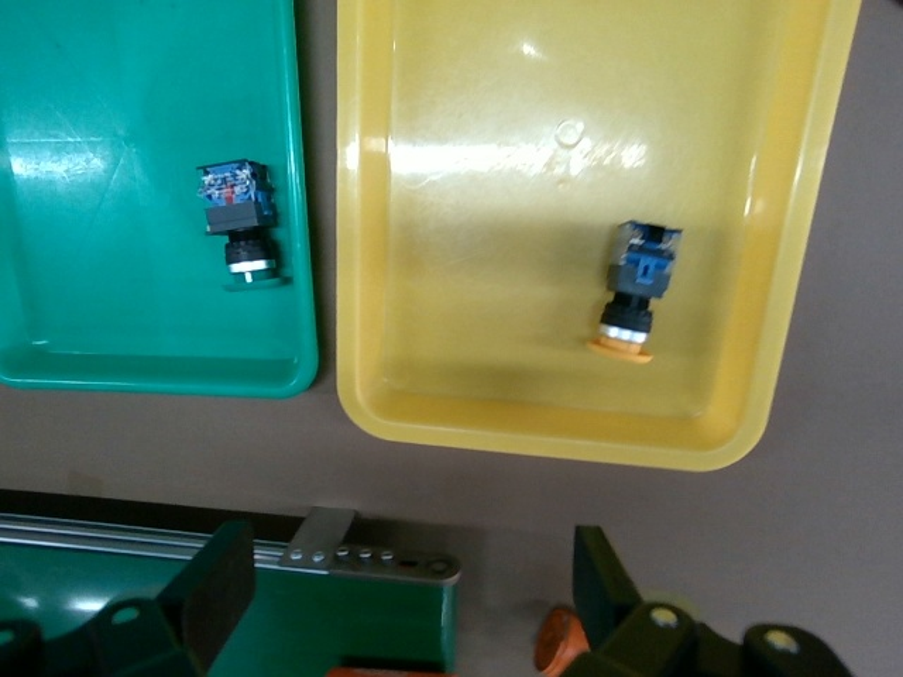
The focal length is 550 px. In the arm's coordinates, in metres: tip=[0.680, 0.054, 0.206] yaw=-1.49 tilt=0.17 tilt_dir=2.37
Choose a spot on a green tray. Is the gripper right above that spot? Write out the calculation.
Green tray: pixel (127, 92)
Where the gripper would land: (474, 360)
Error right in the image ≈ -0.223 m
Error up in the image ≈ 0.176 m
Image right, in the arm's axes = (cos(yaw), sin(yaw)) = (cos(-1.49), sin(-1.49)) = (0.081, -0.997)
Image up, in the arm's axes = (-sin(yaw), cos(yaw)) = (0.997, 0.081)
Move = error right · image right + error up · image up = -0.223 · (0.081, -0.997) + 0.176 · (0.997, 0.081) = (0.157, 0.237) m
Goal = tip + move = (0.680, 0.054) + (0.157, 0.237) = (0.837, 0.291) m
Length of the move = √(0.157² + 0.237²) = 0.284 m
Lined up (within 0.02 m)? 0.284 ≥ 0.02, so no
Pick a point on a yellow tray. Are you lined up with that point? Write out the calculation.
Yellow tray: pixel (512, 127)
Where the gripper would land: (474, 360)
Error right in the image ≈ 0.024 m
Error up in the image ≈ 0.146 m
Image right, in the arm's axes = (cos(yaw), sin(yaw)) = (cos(-1.49), sin(-1.49)) = (0.081, -0.997)
Image up, in the arm's axes = (-sin(yaw), cos(yaw)) = (0.997, 0.081)
Move = error right · image right + error up · image up = 0.024 · (0.081, -0.997) + 0.146 · (0.997, 0.081) = (0.148, -0.012) m
Goal = tip + move = (0.680, 0.054) + (0.148, -0.012) = (0.828, 0.042) m
Length of the move = √(0.148² + (-0.012)²) = 0.148 m
Lined up (within 0.02 m)? 0.148 ≥ 0.02, so no
